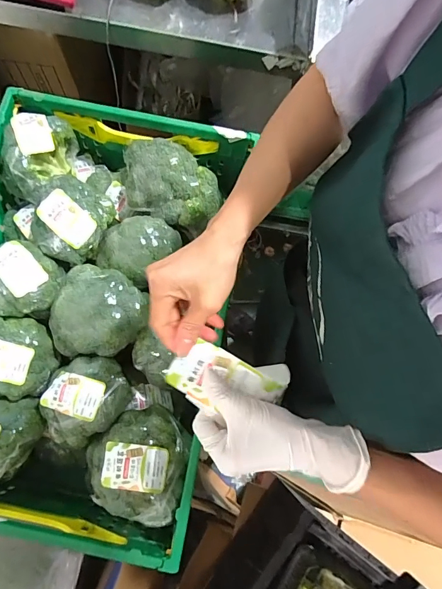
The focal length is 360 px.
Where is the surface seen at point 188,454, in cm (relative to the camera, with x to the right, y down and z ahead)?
(-4.4, 20.2, 43.6)

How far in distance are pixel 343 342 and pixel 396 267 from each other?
0.286 ft

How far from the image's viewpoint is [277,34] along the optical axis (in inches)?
24.80

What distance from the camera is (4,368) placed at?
425mm

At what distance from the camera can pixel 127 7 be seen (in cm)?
59.9

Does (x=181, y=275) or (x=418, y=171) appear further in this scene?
(x=181, y=275)

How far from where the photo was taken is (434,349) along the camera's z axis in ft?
0.73

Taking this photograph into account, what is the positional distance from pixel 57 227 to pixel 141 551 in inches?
16.40

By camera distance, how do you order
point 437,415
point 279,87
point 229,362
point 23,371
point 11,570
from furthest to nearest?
point 279,87 → point 11,570 → point 23,371 → point 229,362 → point 437,415

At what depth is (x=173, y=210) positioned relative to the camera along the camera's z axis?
1.784 feet

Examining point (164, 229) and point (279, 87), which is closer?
point (164, 229)

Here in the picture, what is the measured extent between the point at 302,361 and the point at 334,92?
298mm

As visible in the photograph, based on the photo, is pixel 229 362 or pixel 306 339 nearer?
pixel 229 362

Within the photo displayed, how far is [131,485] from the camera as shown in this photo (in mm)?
387

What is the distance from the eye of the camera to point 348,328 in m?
0.28

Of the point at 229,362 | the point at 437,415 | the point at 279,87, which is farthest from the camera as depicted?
the point at 279,87

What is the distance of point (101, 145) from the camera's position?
621mm

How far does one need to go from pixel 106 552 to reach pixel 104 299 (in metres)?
0.29

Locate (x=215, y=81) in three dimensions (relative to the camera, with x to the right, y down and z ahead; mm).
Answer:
(-28, -586, 1057)

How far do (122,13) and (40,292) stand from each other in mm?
466

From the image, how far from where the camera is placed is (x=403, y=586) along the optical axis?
430mm

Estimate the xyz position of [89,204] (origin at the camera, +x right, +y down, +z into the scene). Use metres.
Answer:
(-0.190, -0.125, 0.506)

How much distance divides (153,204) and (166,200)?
0.02 m
